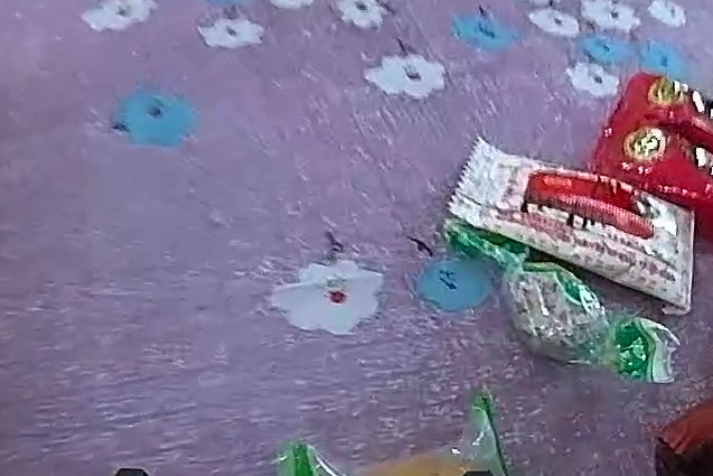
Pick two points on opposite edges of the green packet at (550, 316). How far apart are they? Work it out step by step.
Actual size: about 2.1 cm
Edge pixels: (530, 350), (576, 274)
Size in pixels = sqrt((576 - 530)^2 + (350 - 274)^2) = 89 px
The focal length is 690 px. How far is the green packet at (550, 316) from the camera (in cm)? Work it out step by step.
Depth = focal length * actual size / size in pixels = 690 * 2.1 / 89 = 16.3 cm
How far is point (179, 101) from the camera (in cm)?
21.5
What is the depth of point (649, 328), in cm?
13.7
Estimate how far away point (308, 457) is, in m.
0.14
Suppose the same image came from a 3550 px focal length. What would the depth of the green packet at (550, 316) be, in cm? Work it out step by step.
Depth = focal length * actual size / size in pixels = 3550 * 2.1 / 89 = 83.8 cm
